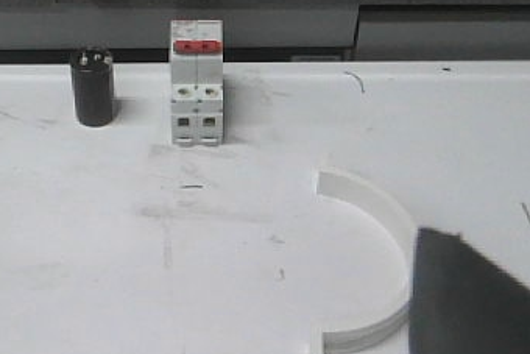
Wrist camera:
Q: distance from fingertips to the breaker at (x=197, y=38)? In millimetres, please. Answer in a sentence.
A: The breaker at (x=197, y=38) lies roughly 399 millimetres from the fingertips.
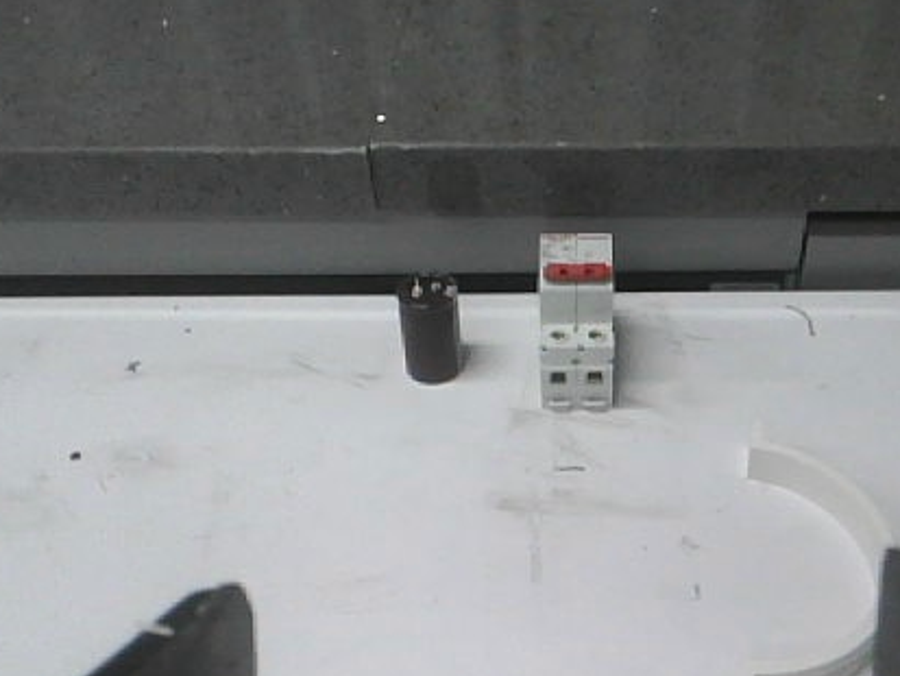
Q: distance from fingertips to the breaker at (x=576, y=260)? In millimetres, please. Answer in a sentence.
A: The breaker at (x=576, y=260) lies roughly 392 millimetres from the fingertips.
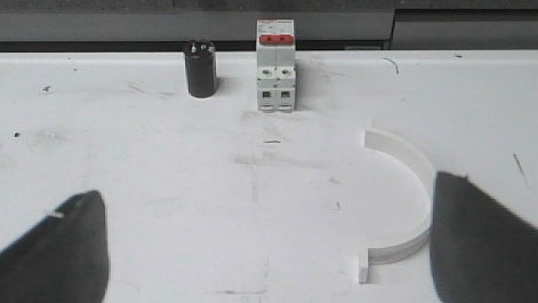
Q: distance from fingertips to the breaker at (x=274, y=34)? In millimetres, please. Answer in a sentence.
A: The breaker at (x=274, y=34) lies roughly 396 millimetres from the fingertips.
